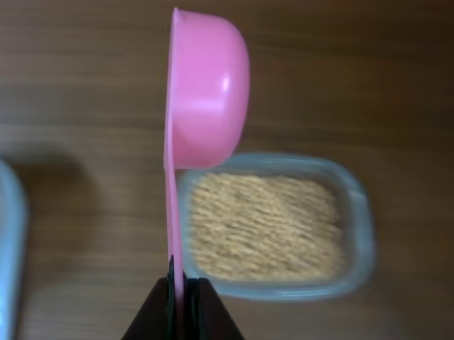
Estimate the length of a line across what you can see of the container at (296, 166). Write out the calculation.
Physical span: about 12.1 cm
Edge pixels: (276, 153), (276, 300)
Span in pixels = 300 - 153 = 147 px
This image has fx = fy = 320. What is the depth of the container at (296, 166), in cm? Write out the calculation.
Distance from the camera = focal length * physical span / span in pixels = 320 * 12.1 / 147 = 26.3 cm
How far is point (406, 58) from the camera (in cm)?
39.0
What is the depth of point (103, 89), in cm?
37.3
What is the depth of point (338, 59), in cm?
38.8
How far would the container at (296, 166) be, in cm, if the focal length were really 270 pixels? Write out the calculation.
Distance from the camera = focal length * physical span / span in pixels = 270 * 12.1 / 147 = 22.2 cm
